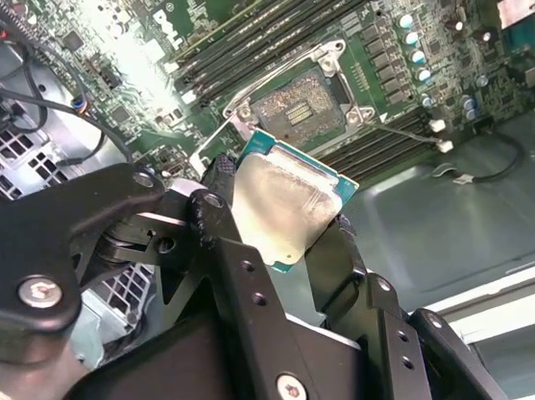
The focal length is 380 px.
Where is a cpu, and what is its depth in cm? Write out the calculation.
Position in the image: (285, 197)
Opposite edges: (234, 179), (323, 229)
Size in the image = √((323 - 234)² + (229 - 179)²) = 102 px
Actual size ≈ 4.0 cm
Depth = focal length · actual size / size in the image = 380 · 4.0 / 102 = 14.9 cm
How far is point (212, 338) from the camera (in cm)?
7.3
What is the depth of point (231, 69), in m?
0.277
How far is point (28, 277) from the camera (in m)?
0.061
